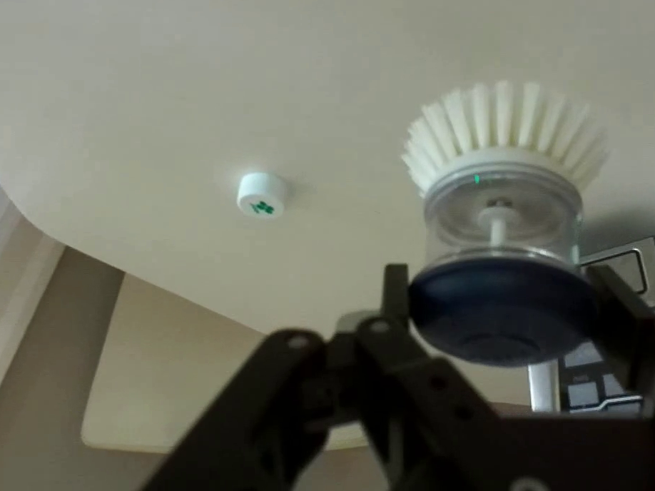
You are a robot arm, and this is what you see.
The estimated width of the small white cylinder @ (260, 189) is 31 mm.
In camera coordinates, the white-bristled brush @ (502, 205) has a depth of 162 mm.
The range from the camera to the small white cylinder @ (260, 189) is 318 mm.
